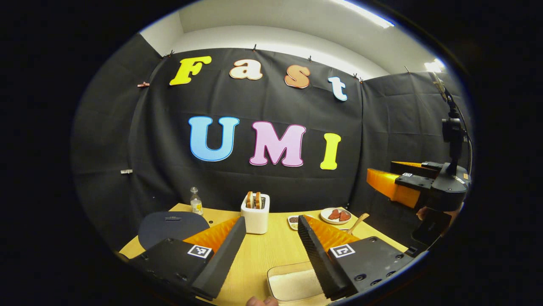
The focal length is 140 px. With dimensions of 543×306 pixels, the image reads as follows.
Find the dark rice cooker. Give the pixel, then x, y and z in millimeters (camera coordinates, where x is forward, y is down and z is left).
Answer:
(172,223), at (291, 245, 329)

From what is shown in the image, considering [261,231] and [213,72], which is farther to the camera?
[213,72]

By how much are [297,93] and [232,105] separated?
464 millimetres

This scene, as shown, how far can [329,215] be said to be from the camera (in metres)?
0.721

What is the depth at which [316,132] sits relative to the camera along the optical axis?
0.915 m

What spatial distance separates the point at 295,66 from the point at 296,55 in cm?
19.1

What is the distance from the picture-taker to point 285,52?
86.3cm

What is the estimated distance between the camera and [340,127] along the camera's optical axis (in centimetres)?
95.3

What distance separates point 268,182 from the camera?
34.04 inches

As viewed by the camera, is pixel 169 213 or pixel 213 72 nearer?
pixel 169 213

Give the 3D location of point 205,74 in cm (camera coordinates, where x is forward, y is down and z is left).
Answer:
(73.6, -67.0, 50.3)

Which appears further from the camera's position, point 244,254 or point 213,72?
point 213,72

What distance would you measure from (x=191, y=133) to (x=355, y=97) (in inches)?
53.13

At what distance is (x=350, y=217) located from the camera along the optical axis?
65.2 cm

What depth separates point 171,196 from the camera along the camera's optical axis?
2.318 feet

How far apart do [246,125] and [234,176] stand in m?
0.369

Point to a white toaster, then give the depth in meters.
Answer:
[254,212], 0.525 meters

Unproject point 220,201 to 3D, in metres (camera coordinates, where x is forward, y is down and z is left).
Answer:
(0.800, 0.334, 0.352)

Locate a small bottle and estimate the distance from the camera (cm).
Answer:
(195, 202), 61.3 cm

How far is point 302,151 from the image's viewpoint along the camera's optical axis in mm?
901

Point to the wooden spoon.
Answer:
(357, 222)
